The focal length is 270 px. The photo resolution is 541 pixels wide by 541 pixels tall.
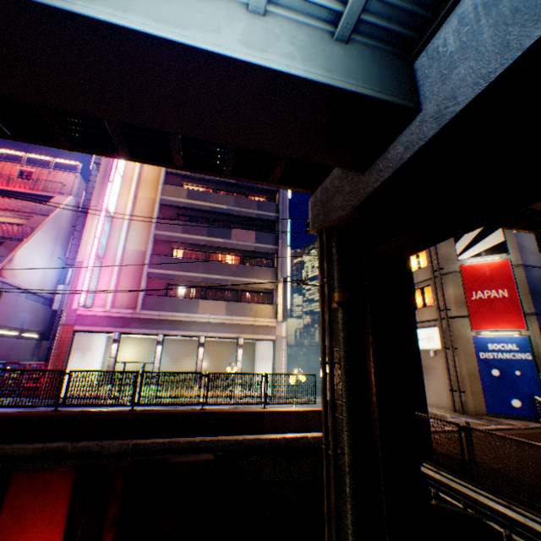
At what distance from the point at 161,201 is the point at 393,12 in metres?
20.2

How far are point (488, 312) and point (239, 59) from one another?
19.5m

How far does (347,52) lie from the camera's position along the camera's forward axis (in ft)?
18.1

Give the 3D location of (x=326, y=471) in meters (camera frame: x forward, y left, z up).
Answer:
(8.37, -1.74, -6.21)

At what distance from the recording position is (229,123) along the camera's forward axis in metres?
6.06

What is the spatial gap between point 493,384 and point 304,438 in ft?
43.4

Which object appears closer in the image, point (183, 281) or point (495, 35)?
point (495, 35)

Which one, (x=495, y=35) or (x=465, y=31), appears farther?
(x=465, y=31)

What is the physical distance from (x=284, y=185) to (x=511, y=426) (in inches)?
576

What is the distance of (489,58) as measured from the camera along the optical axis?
4.21m

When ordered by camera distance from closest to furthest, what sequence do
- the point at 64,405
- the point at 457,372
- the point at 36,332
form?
1. the point at 64,405
2. the point at 457,372
3. the point at 36,332

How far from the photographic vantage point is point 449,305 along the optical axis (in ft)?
59.6

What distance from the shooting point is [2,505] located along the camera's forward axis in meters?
7.07

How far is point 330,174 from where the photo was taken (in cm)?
955

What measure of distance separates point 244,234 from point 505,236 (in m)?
18.2

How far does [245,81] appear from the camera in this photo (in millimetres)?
5113

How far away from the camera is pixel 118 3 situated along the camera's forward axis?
439 cm

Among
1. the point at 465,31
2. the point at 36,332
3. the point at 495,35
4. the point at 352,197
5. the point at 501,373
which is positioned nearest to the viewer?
the point at 495,35

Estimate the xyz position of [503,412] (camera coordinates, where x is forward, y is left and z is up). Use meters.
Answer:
(15.20, -13.09, -7.96)

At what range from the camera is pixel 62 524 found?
7.00 m

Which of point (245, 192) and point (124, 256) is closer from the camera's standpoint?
point (124, 256)

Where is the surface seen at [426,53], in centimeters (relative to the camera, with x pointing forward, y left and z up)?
(555, -320, 445)

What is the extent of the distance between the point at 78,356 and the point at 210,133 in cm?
2009
